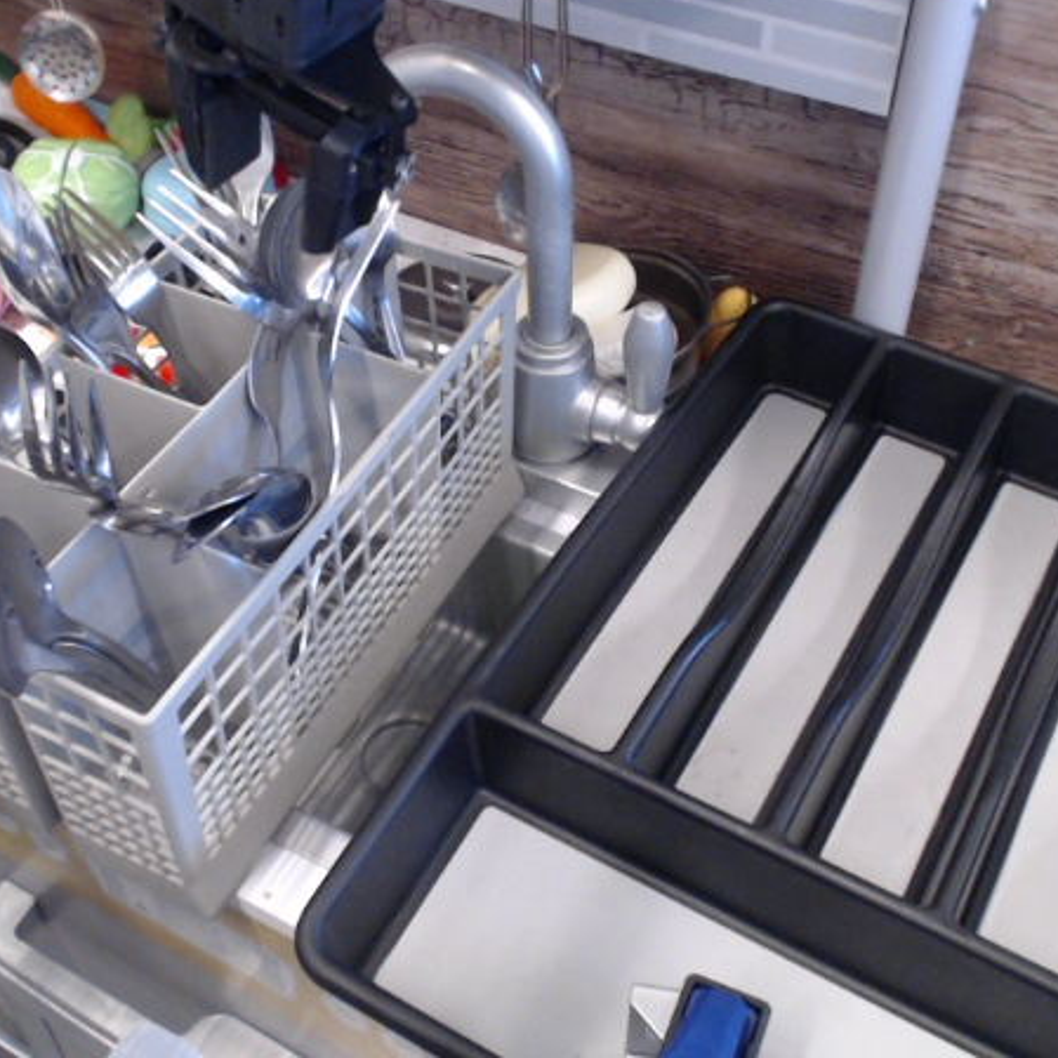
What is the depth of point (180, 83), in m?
0.471
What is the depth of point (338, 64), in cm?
44.9
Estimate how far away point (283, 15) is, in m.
0.426
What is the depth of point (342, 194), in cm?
46.0
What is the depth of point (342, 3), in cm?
44.1
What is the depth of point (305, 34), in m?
0.433
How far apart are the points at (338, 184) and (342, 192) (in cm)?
0.3
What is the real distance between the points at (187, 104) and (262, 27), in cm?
5.4
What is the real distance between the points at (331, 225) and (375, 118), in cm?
4.7
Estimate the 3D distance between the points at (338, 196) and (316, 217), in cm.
1.7
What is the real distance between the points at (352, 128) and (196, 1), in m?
0.066
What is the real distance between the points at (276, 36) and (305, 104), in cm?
3.1
